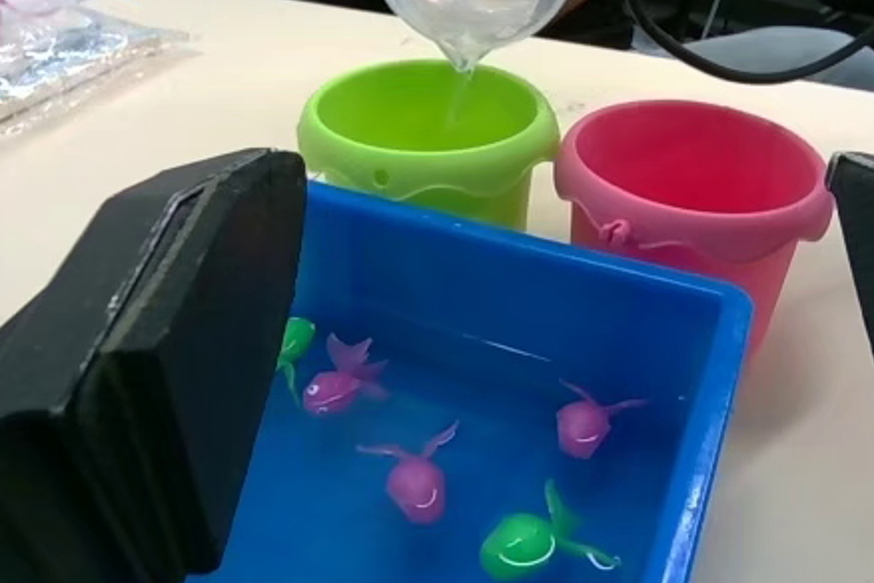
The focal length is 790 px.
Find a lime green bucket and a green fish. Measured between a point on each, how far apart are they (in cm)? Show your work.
Lime green bucket: pixel (418, 132), depth ≈ 37.9 cm
Green fish: pixel (523, 542), depth ≈ 23.7 cm
Gap in the image plane ≈ 14.7 cm
Depth gap = 37.9 − 23.7 = 14.2 cm
Total distance = √(gap in the image plane² + depth gap²) = √(14.7² + 14.2²) = 20.4 cm
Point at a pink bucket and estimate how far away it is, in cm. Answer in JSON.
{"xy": [689, 186], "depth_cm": 35.9}
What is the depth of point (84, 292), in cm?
6.2
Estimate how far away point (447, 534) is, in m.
0.250
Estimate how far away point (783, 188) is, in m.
0.327
